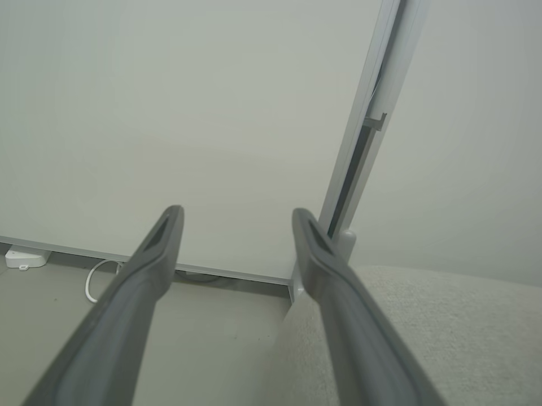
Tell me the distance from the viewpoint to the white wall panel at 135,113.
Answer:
51.4 cm
